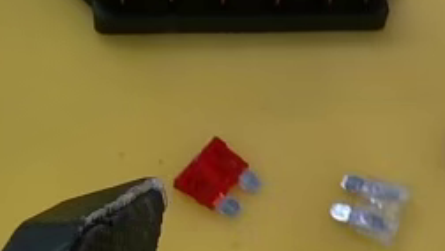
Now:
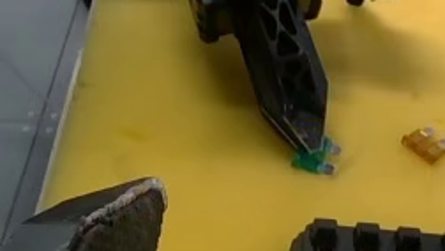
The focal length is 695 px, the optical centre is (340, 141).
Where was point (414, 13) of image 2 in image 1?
out of view
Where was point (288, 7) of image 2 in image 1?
out of view
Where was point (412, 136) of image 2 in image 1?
out of view
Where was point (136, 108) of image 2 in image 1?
out of view
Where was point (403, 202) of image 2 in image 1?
out of view
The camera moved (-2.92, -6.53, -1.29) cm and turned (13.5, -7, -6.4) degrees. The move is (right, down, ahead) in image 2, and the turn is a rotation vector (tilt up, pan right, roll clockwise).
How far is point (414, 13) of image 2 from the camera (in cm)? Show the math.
Match in image 1: out of view, so can't triangulate
Depth by eye ~ 40.1 cm
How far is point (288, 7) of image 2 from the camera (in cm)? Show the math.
Match in image 1: out of view, so can't triangulate
Depth by eye ~ 30.4 cm
